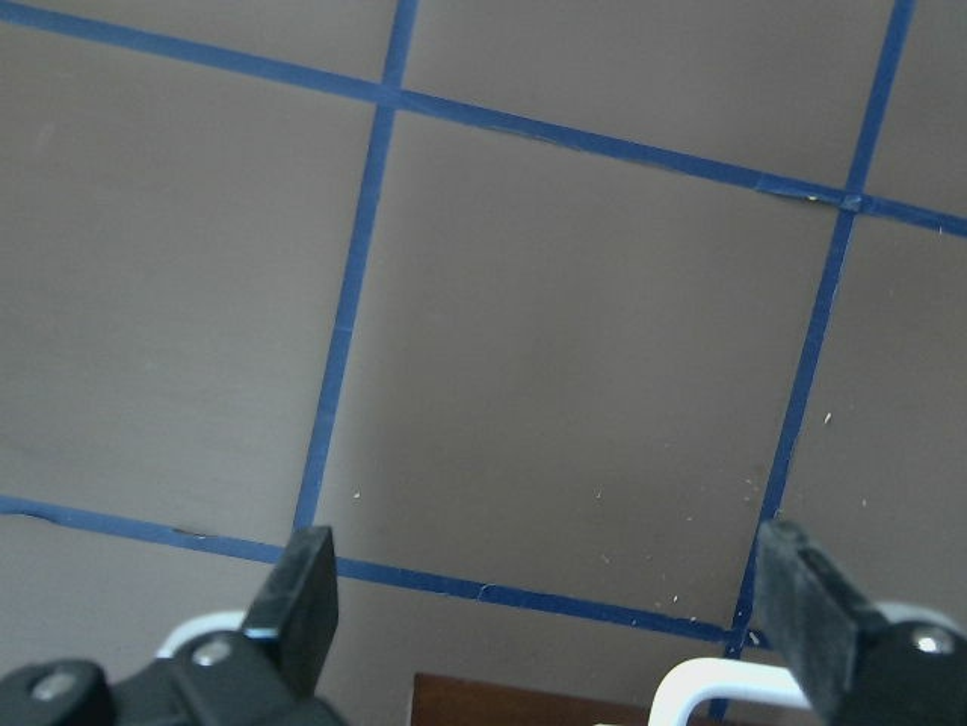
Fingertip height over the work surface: 202 mm
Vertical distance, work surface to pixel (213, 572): 0 mm
